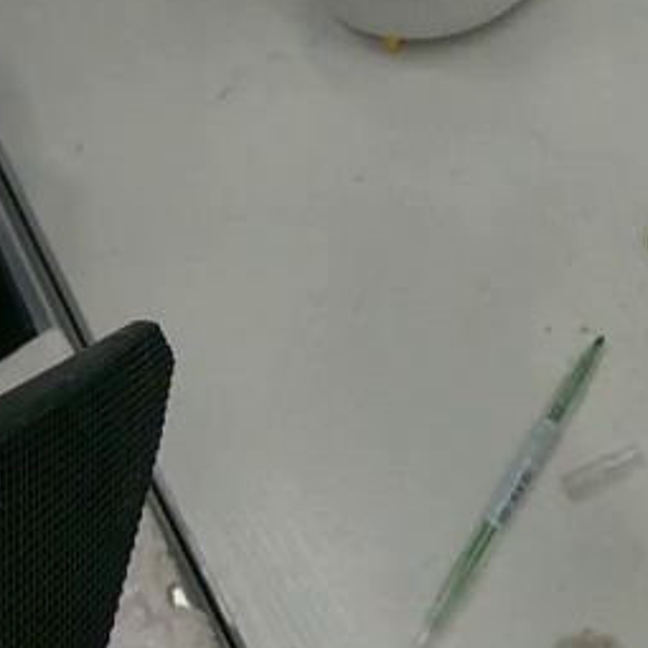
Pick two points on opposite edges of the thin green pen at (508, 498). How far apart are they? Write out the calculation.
True span ≈ 14.4 cm
Edges: (422, 647), (602, 337)
Span in pixels = √((602 - 422)² + (647 - 337)²) = 358 px
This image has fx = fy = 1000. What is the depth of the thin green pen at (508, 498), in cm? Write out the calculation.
Depth = focal length · true span / span in pixels = 1000 · 14.4 / 358 = 40.2 cm
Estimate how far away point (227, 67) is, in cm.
54.0
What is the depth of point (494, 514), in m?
0.400
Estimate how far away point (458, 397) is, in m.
0.430
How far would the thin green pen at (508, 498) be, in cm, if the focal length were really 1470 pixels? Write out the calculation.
Depth = focal length · true span / span in pixels = 1470 · 14.4 / 358 = 59.1 cm
